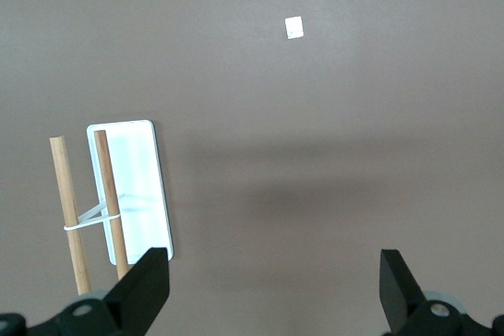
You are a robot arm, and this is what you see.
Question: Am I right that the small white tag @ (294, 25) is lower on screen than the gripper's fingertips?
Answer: no

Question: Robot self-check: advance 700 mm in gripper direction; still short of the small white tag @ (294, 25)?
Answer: no

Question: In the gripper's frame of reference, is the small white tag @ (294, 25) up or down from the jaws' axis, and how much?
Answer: up: 173 mm

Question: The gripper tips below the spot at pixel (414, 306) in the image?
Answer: no

